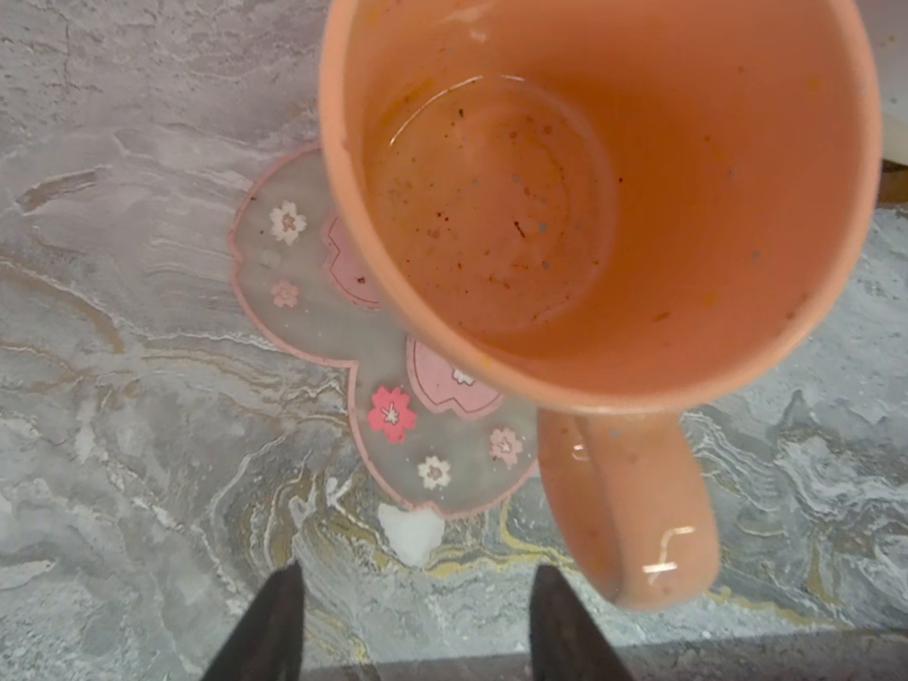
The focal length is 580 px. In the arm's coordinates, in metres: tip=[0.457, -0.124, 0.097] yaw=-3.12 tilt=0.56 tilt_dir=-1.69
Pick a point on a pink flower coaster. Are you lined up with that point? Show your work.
Pink flower coaster: pixel (315, 262)
Spot straight below the gripper: (388, 472)
Offset right in the image ≈ -0.023 m
Offset up in the image ≈ 0.061 m
Image right, in the arm's axes = (cos(yaw), sin(yaw)) = (cos(-3.12), sin(-3.12)) = (-1.000, -0.022)
Image up, in the arm's axes = (-sin(yaw), cos(yaw)) = (0.022, -1.000)
Move = offset right · image right + offset up · image up = -0.023 · (-1.000, -0.022) + 0.061 · (0.022, -1.000) = (0.024, -0.060) m
New position = tip + move = (0.457, -0.124) + (0.024, -0.060) = (0.481, -0.184) m
Length of the move = √(0.024² + (-0.060)²) = 0.065 m
Lined up (within 0.02 m)? 0.065 ≥ 0.02, so no
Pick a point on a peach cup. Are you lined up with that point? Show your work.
Peach cup: pixel (599, 101)
Spot straight below the gripper: (388, 472)
Offset right in the image ≈ 0.060 m
Offset up in the image ≈ 0.102 m
Image right, in the arm's axes = (cos(yaw), sin(yaw)) = (cos(-3.12), sin(-3.12)) = (-1.000, -0.022)
Image up, in the arm's axes = (-sin(yaw), cos(yaw)) = (0.022, -1.000)
Move = offset right · image right + offset up · image up = 0.060 · (-1.000, -0.022) + 0.102 · (0.022, -1.000) = (-0.058, -0.103) m
New position = tip + move = (0.457, -0.124) + (-0.058, -0.103) = (0.399, -0.227) m
Length of the move = √((-0.058)² + (-0.103)²) = 0.118 m
Lined up (within 0.02 m)? 0.118 ≥ 0.02, so no
